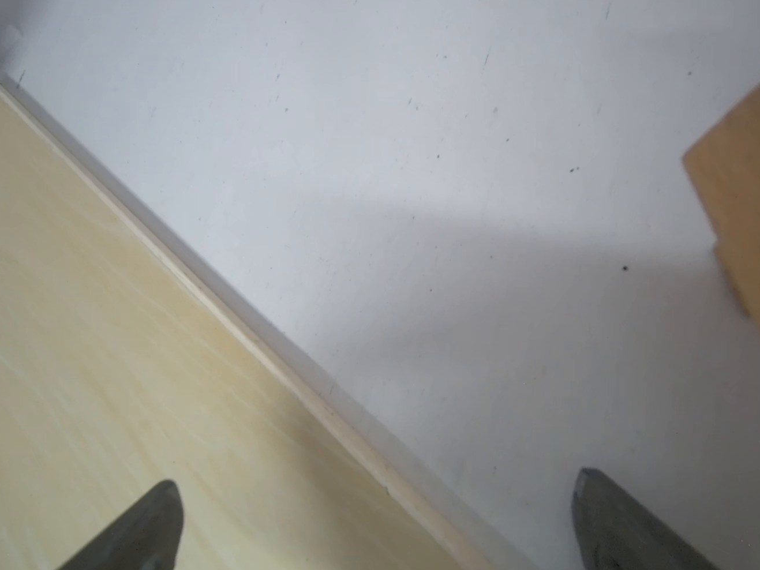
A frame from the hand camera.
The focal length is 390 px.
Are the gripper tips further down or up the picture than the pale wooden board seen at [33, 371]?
down
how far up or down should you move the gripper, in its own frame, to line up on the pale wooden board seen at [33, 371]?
3.5 cm down
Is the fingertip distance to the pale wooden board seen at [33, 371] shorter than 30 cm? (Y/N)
Y
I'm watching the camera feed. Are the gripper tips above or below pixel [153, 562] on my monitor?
above
